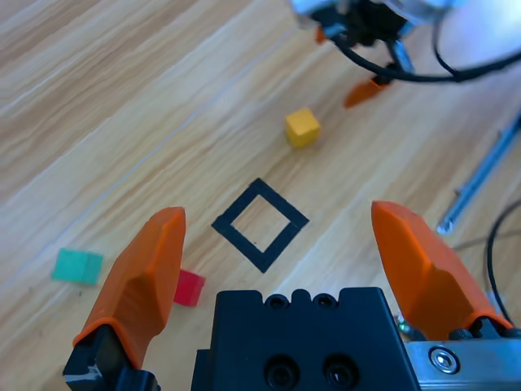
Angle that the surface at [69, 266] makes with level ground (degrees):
0 deg
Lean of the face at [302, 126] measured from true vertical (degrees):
88 deg
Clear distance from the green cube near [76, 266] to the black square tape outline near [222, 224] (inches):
6 inches
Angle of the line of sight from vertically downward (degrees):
20 deg
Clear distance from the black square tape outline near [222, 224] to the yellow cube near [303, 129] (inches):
3 inches
